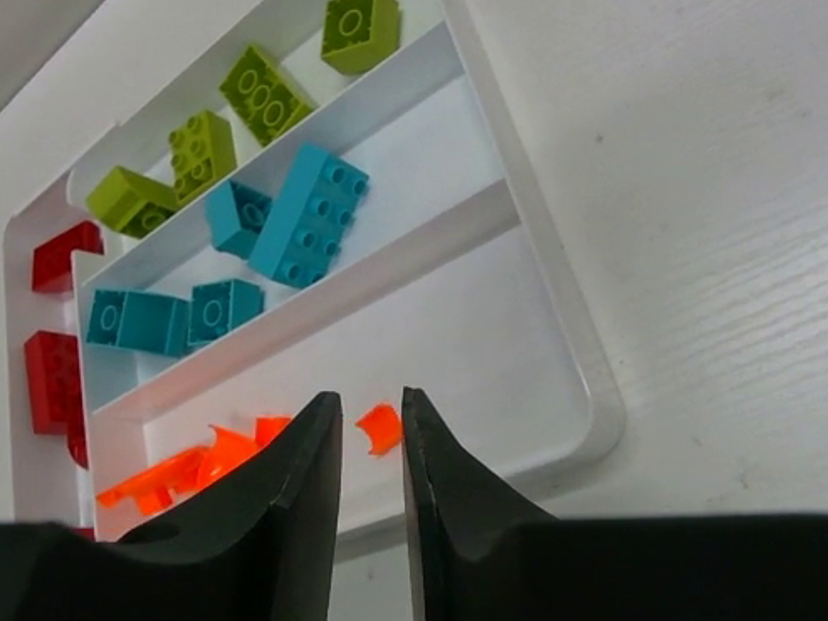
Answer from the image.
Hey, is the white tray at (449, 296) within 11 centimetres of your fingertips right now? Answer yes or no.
no
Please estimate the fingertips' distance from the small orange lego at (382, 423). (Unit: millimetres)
approx. 142 millimetres
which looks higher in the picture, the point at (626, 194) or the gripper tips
the point at (626, 194)
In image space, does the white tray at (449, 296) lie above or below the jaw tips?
above
